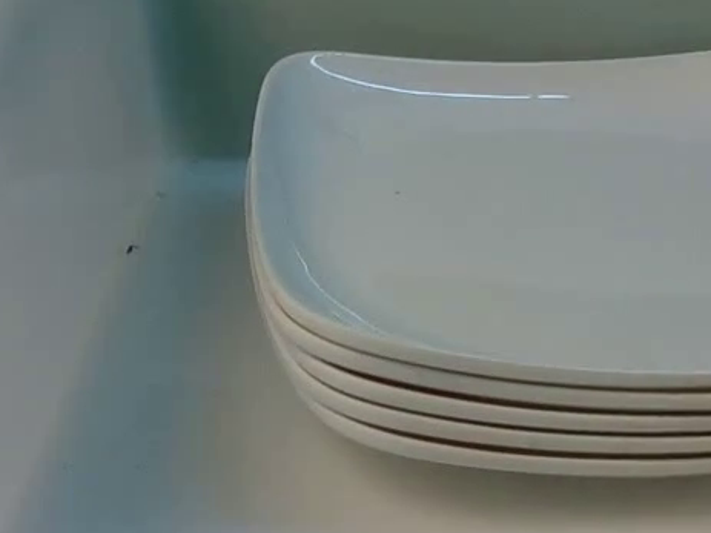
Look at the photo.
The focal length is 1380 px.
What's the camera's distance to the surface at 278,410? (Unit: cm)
Approximately 42.7 cm
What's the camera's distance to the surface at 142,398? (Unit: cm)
Approximately 43.3 cm
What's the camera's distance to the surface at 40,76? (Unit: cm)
Approximately 43.2 cm
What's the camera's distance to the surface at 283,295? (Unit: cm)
Approximately 37.6 cm
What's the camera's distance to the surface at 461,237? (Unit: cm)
Approximately 44.6 cm
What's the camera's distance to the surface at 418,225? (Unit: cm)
Approximately 45.0 cm
